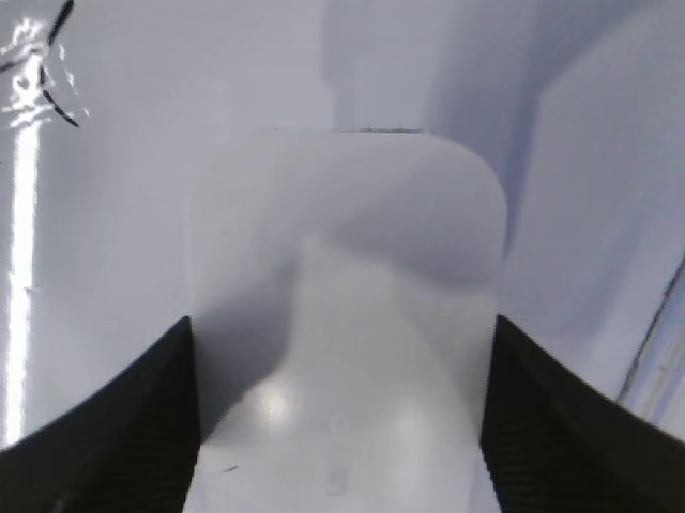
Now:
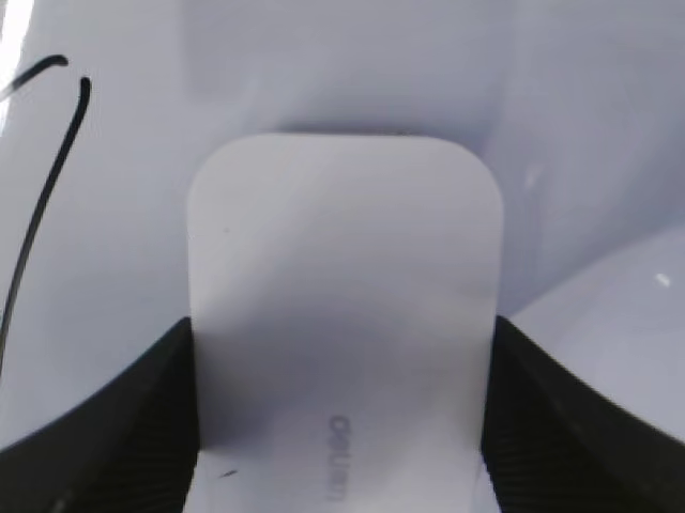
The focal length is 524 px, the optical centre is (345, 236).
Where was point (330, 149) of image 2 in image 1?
moved
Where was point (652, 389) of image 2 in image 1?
[311, 80]
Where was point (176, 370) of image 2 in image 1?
on the gripper
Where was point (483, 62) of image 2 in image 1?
out of view
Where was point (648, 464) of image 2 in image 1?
on the gripper
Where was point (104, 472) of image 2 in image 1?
on the gripper
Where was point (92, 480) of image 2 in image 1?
on the gripper
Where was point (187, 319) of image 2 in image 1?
on the gripper
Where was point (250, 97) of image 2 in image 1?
out of view
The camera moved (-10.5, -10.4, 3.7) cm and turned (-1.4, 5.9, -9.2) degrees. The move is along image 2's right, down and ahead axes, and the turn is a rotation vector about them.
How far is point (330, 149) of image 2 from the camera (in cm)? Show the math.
In image 1: it moved, so can't triangulate
Depth by eye ≈ 9.8 cm
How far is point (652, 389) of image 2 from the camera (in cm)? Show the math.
In image 1: (311, 80)
Lens distortion: small
Corrected for the turn = (311, 80) rotated by (1.4, -5.9, 9.2) degrees = (283, 57)
Shift in x = 283 − 652 = -369 px
Pixels from centre = 283 − 345 = -62 px
Depth = (focal length × move right − pixels from centre × move ahead) ÷ shift = (524 × (-10.5) − (-62) × 3.7) ÷ (-369) = (-5502 − (-229.4)) ÷ (-369) = -5272.6 ÷ (-369) = 14.3 cm
